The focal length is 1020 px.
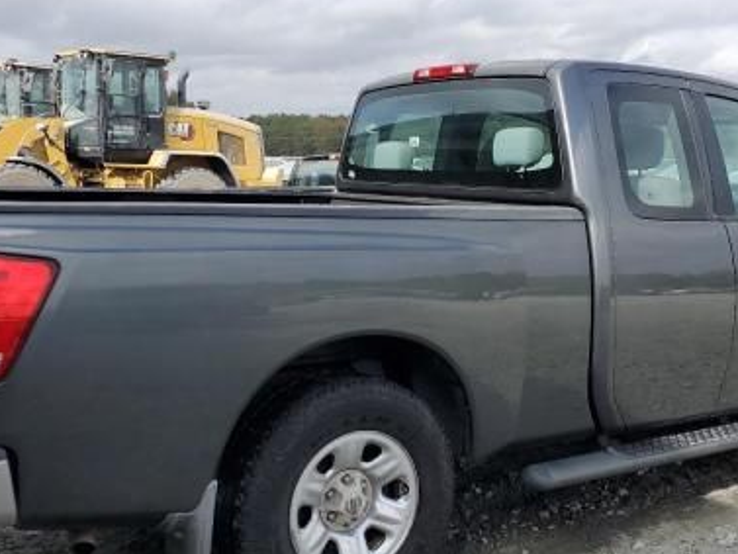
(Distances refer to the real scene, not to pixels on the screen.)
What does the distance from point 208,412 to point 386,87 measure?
2.50m

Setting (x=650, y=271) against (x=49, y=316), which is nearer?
(x=49, y=316)

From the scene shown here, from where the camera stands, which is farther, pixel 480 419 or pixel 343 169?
pixel 343 169

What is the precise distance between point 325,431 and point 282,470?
0.18m

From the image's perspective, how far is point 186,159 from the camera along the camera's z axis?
15.4 m

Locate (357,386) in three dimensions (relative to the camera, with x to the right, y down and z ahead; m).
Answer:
(-0.04, 0.35, 3.27)

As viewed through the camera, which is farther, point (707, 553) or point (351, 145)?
point (351, 145)

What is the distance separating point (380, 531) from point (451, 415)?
0.52m

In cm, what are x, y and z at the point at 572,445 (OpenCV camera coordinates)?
(85, 70, 417)

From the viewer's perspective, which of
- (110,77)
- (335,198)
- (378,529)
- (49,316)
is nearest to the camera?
(49,316)

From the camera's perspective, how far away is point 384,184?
194 inches

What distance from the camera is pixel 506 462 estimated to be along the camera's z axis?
418 cm

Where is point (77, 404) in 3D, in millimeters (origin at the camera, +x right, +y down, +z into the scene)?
(-777, 341, 2761)

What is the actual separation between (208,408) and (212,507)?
322 mm

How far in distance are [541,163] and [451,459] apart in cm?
127

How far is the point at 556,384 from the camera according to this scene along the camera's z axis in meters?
3.71

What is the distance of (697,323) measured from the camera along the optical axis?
4.02 meters

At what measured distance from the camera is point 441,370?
3539 mm

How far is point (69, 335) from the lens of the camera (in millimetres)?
2724

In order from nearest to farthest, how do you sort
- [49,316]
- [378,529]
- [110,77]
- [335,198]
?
[49,316] < [378,529] < [335,198] < [110,77]

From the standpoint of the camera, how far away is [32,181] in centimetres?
1266

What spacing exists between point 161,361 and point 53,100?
50.4ft

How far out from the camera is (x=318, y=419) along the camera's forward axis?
316cm
